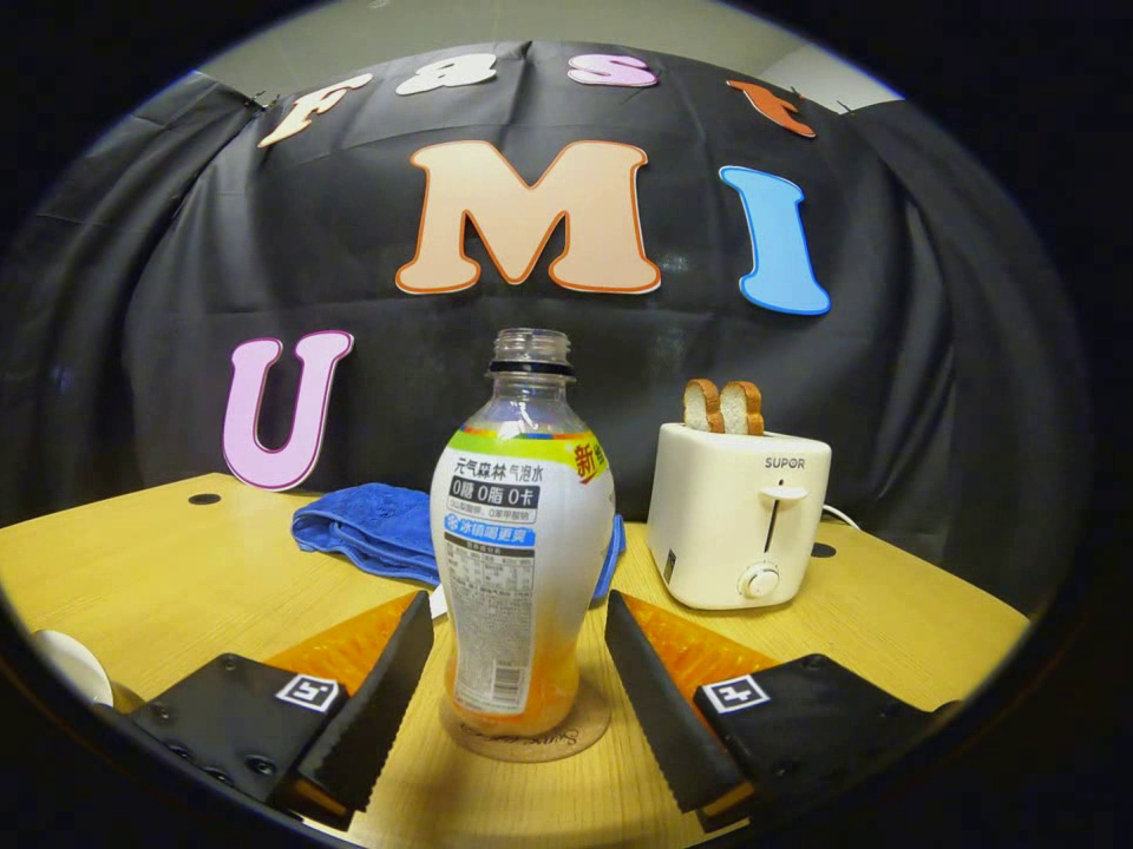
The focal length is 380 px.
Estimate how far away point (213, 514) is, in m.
0.40
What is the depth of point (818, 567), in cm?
32.8
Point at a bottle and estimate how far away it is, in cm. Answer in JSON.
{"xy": [524, 493], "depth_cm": 10.3}
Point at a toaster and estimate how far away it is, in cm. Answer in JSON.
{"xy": [740, 485], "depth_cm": 24.8}
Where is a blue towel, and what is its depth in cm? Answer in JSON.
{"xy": [362, 522], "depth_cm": 38.1}
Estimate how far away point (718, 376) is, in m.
0.47
